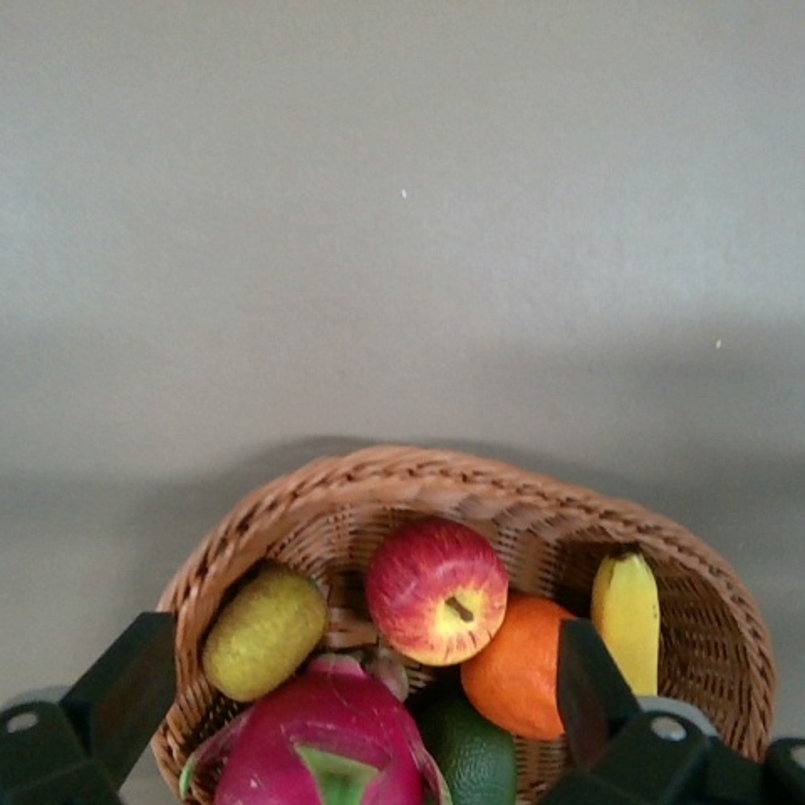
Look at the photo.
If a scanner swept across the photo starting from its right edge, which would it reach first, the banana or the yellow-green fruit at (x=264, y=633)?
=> the banana
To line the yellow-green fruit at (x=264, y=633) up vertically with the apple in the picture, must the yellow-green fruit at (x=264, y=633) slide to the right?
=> yes
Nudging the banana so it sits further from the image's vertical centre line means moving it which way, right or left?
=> right
